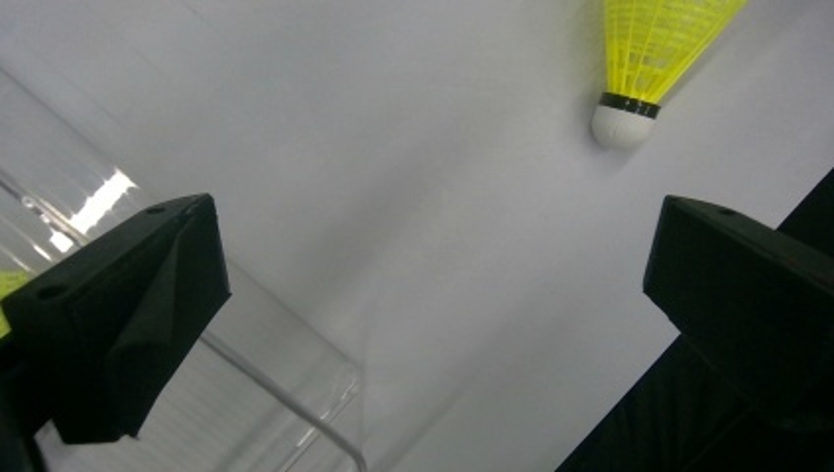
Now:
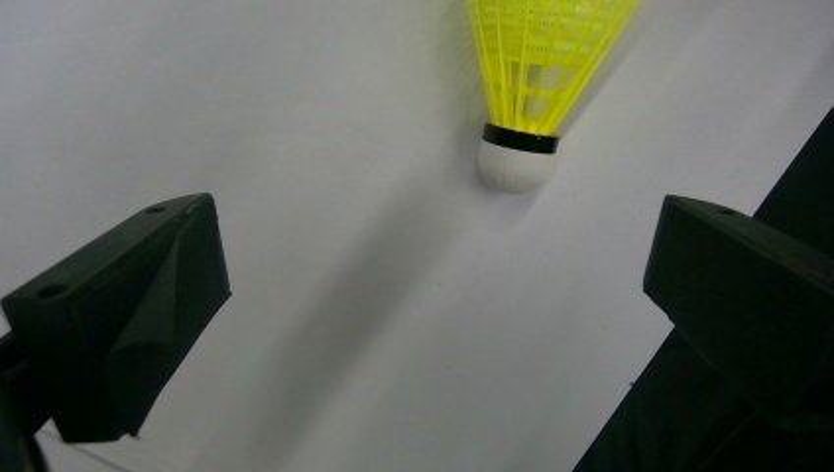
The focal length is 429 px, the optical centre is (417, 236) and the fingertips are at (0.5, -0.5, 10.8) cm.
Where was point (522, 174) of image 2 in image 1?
[630, 131]
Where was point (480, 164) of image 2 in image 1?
[594, 123]
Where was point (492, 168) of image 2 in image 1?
[605, 125]
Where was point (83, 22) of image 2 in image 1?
out of view
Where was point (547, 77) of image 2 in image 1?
[660, 59]
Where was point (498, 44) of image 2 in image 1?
[629, 31]
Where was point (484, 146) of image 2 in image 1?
[600, 109]
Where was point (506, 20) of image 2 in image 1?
[639, 14]
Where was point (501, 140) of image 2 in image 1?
[616, 104]
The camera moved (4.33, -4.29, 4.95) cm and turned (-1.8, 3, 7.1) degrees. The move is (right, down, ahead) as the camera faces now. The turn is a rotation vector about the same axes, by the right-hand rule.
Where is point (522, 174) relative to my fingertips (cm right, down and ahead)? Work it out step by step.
In image 1: (630, 131)
Lens distortion: small
With the camera's turn undone = (630, 131) rotated by (1.8, -3, -7.1) degrees = (589, 95)
Parallax in y = 95 − 174 = -79 px
Pixels from centre = 95 − 236 = -141 px
Depth = (focal length × move down − pixels from centre × move ahead) ÷ parallax = (429 × (-4.29) − (-141) × 4.95) ÷ (-79) = (-1840.41 − (-697.95)) ÷ (-79) = -1142.46 ÷ (-79) = 14.5 cm
Right of the camera = (x − centre x) × depth ÷ focal length = (522 − 417) × 14.5 ÷ 429 = 3.5 cm
Down from the camera = (y − centre y) × depth ÷ focal length = (174 − 236) × 14.5 ÷ 429 = -2.1 cm
Offset = (right, down, depth) − fingertips = (3.5, -2.1, 14.5) − (0.5, -0.5, 10.8) = (3.0, -1.6, 3.7) cm
Between the fingers? no
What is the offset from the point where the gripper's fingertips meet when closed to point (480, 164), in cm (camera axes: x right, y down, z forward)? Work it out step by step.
In image 1: (594, 123)
Lens distortion: small
With the camera's turn undone = (594, 123) rotated by (1.8, -3, -7.1) degrees = (554, 91)
Parallax in x = 554 − 480 = 74 px
Pixels from centre = 554 − 417 = 137 px
Depth = (focal length × move right − pixels from centre × move ahead) ÷ parallax = (429 × 4.33 − 137 × 4.95) ÷ 74 = (1857.57 − 678.15) ÷ 74 = 1179.42 ÷ 74 = 15.9 cm
Right of the camera = (x − centre x) × depth ÷ focal length = (480 − 417) × 15.9 ÷ 429 = 2.3 cm
Down from the camera = (y − centre y) × depth ÷ focal length = (164 − 236) × 15.9 ÷ 429 = -2.7 cm
Offset = (right, down, depth) − fingertips = (2.3, -2.7, 15.9) − (0.5, -0.5, 10.8) = (1.8, -2.2, 5.1) cm
Between the fingers? no
